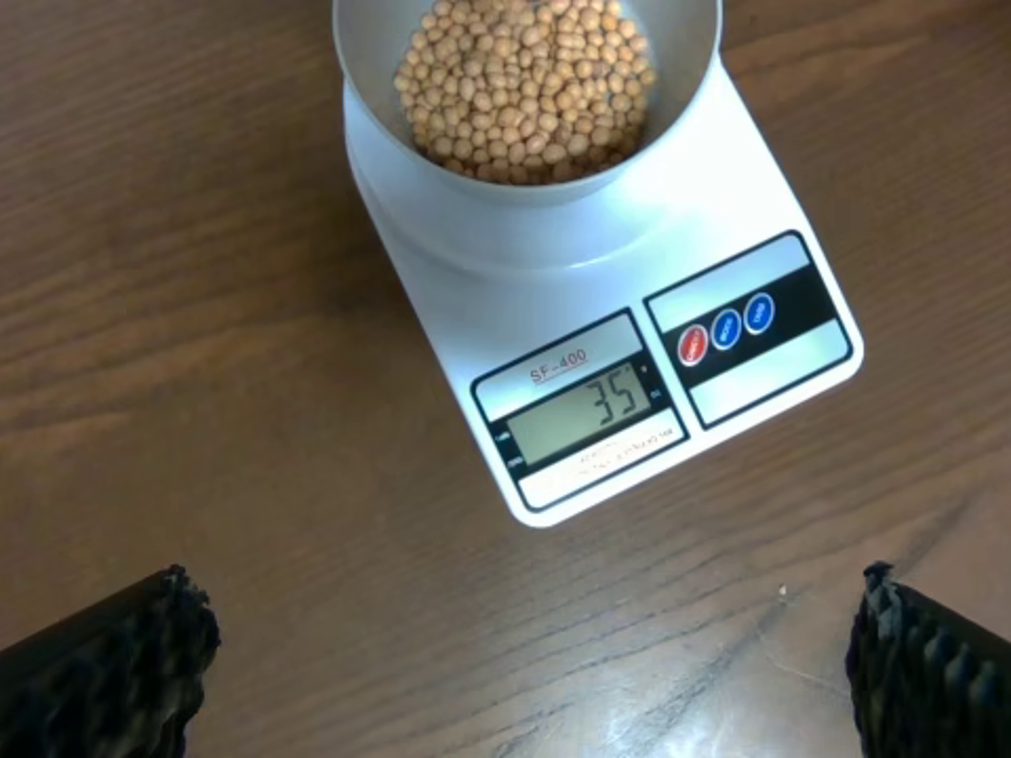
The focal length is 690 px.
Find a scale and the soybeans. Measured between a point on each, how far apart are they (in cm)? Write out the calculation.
Scale: pixel (458, 316), depth ≈ 25.6 cm
Soybeans: pixel (529, 85), depth ≈ 23.5 cm
Offset across the image ≈ 8.2 cm
Depth offset = 25.6 - 23.5 = 2.1 cm
Straight-line distance = √(offset across the image² + depth offset²) = √(8.2² + 2.1²) = 8.5 cm
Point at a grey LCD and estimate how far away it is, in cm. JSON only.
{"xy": [590, 401], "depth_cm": 25.8}
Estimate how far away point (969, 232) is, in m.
0.287
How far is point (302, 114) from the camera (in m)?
0.291
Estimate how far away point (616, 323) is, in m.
0.258
